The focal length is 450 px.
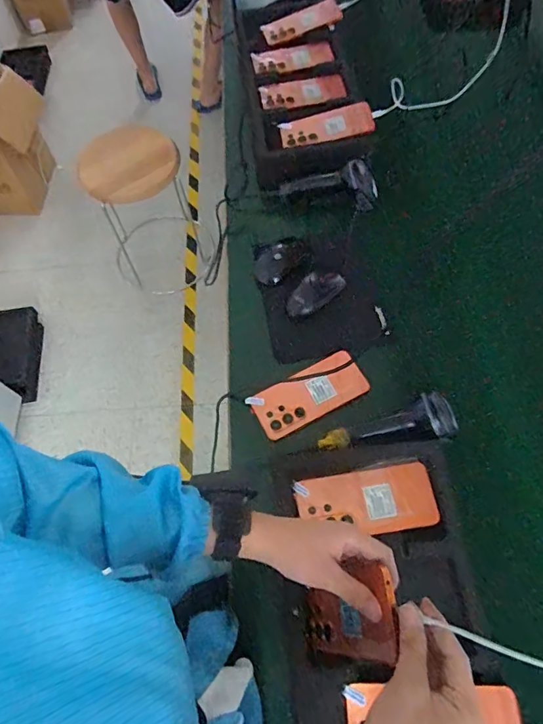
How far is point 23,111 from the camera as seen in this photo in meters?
1.42

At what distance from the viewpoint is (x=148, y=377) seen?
144.3 centimetres

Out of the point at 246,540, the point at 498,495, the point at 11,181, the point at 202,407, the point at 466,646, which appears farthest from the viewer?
the point at 11,181

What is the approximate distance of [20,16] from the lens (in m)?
2.07

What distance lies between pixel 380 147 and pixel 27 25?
87.67 inches

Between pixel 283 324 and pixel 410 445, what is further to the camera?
pixel 283 324

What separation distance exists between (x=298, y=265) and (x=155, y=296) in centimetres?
93.3

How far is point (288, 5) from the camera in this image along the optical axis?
1.03 metres

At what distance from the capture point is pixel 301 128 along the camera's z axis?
846 millimetres

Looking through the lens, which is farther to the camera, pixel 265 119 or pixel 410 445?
pixel 265 119

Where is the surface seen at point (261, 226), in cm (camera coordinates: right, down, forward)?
(-1.7, -23.9, 79.8)

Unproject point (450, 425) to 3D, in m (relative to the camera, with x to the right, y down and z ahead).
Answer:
(0.235, 0.083, 0.595)

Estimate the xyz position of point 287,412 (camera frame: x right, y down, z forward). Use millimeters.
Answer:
(24, 73, 663)

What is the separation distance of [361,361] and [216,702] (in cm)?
45.8

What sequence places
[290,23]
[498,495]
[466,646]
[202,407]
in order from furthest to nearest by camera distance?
[202,407]
[290,23]
[498,495]
[466,646]

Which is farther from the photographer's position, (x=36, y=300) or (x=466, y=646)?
(x=36, y=300)

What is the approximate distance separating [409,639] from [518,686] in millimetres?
208

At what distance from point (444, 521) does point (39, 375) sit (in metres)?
1.31

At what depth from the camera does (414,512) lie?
0.56m

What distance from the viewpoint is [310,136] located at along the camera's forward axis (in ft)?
2.71

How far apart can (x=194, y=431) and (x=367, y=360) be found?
2.615 ft

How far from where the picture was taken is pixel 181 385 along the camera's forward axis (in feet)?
4.66

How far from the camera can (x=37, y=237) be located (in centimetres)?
166.6
